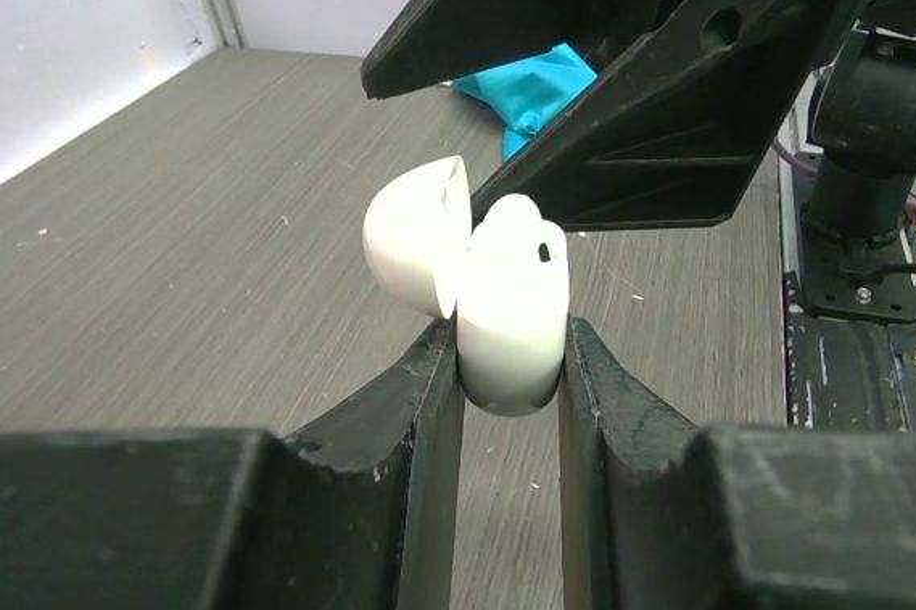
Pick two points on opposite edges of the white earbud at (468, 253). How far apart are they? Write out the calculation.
Real span ≈ 4.8 cm
Edges: (406, 174), (559, 370)
Span in pixels = √((559 − 406)² + (370 − 174)²) = 249 px
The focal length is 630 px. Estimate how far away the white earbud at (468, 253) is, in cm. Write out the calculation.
Depth = focal length × real span / span in pixels = 630 × 4.8 / 249 = 12.1 cm
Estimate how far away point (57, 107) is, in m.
0.668
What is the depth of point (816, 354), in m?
0.391
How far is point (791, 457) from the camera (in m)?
0.034
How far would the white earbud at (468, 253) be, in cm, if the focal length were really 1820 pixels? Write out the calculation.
Depth = focal length × real span / span in pixels = 1820 × 4.8 / 249 = 35.1 cm
